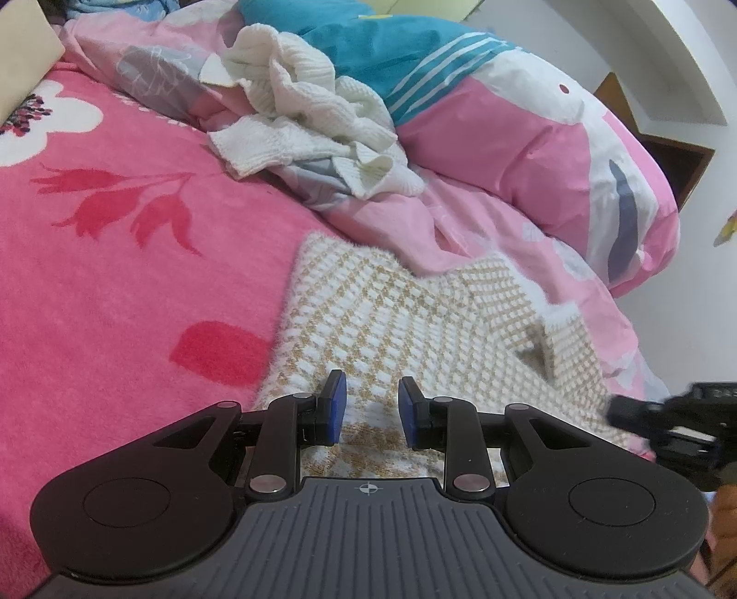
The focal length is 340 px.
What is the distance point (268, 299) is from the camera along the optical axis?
20.0 centimetres

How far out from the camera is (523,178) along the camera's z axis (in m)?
0.480

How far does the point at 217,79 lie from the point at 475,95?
366 mm

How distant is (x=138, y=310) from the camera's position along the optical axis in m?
0.132

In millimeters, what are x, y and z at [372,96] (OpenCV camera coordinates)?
(5, -302, 437)

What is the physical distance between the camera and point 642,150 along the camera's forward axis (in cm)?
45.6

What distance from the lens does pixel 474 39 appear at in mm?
426

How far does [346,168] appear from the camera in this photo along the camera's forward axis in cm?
35.3

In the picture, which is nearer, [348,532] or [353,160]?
[348,532]

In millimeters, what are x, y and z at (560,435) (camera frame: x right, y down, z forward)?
(49, 34, 75)

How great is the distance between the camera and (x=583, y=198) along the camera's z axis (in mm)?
463

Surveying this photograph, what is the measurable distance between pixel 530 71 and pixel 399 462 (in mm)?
587

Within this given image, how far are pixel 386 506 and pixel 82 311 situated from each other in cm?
13.9

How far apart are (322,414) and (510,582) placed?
77 mm

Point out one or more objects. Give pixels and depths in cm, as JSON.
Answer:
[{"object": "pink patterned duvet", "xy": [530, 152], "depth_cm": 46.0}, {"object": "pink flowered blanket", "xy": [115, 277], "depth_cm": 13.5}, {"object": "beige-and-white checked knit garment", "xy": [415, 323], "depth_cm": 24.2}, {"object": "crumpled white knit sweater", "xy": [313, 106], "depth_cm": 33.1}]

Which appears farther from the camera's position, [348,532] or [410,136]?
[410,136]

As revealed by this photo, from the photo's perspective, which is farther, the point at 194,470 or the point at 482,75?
the point at 482,75

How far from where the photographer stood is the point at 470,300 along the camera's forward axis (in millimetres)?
305
